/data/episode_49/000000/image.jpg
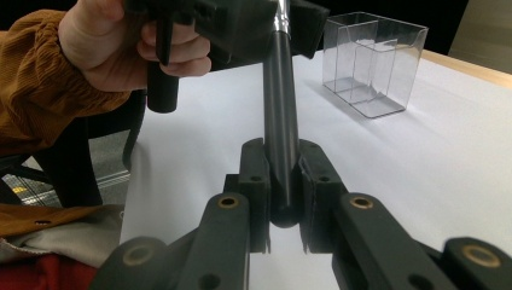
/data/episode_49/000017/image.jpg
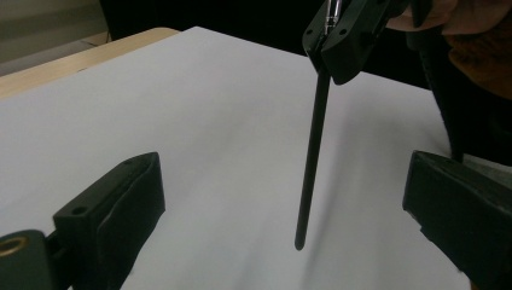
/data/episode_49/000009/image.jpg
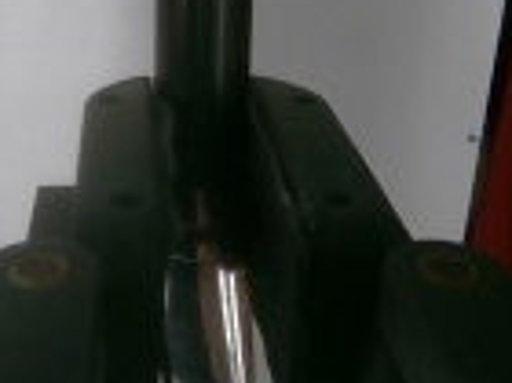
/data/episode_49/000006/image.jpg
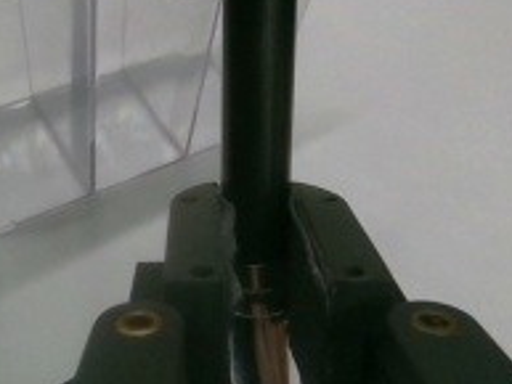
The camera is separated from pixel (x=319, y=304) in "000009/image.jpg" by 7.4 centimeters.
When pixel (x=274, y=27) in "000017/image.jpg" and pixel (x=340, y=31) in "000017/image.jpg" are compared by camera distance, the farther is pixel (x=274, y=27) in "000017/image.jpg".
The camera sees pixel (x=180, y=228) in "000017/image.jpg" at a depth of 20.7 centimeters.
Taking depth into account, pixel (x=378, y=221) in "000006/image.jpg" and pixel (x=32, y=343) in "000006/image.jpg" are 14.0 centimeters apart.
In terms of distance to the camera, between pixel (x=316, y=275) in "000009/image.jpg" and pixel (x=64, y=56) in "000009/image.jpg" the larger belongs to pixel (x=64, y=56) in "000009/image.jpg".
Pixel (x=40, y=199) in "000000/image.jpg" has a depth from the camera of 120.5 centimeters.
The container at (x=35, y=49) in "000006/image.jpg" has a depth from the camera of 14.2 centimeters.
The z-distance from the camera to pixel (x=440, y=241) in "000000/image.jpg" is 19.0 centimeters.
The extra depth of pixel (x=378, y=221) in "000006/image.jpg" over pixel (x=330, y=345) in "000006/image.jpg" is 17.1 centimeters.
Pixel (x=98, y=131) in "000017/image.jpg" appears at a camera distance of 28.2 centimeters.
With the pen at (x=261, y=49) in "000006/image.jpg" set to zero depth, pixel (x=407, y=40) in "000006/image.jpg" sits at 23.4 centimeters.
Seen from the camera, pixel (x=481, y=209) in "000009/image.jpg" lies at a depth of 27.8 centimeters.
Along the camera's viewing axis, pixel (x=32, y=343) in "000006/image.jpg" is 17.8 centimeters out.
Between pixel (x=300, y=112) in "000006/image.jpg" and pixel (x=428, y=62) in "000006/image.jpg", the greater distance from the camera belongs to pixel (x=428, y=62) in "000006/image.jpg".
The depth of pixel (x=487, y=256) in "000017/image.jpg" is 6.2 centimeters.
